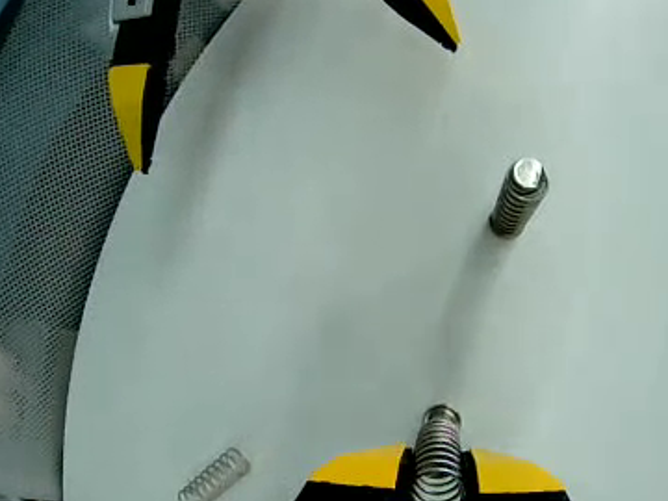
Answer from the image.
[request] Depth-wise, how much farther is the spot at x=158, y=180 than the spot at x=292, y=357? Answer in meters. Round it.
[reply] 0.05
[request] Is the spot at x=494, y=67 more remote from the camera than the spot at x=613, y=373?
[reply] Yes
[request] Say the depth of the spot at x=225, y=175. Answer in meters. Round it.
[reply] 0.22
